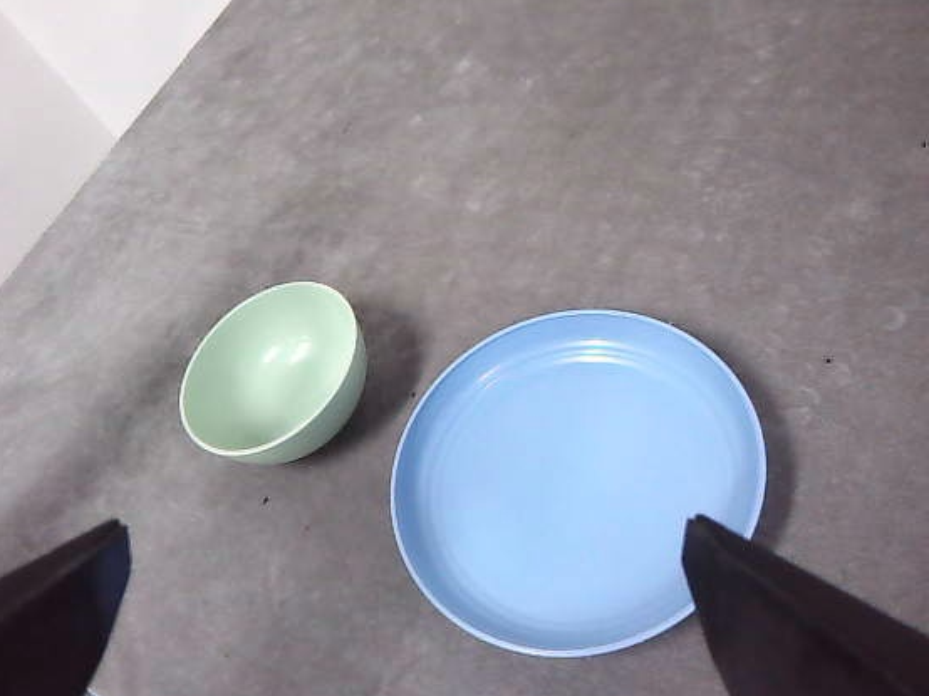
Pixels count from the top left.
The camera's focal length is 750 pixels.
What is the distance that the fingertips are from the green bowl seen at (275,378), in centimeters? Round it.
44
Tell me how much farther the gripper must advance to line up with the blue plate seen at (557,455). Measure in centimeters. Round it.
28
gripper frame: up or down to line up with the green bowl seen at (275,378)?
down
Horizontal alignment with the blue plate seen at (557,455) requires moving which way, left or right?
right
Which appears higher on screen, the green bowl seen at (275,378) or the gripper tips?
the green bowl seen at (275,378)
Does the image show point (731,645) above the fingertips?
no
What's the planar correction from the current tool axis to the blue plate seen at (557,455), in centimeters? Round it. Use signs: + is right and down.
(9, 13)
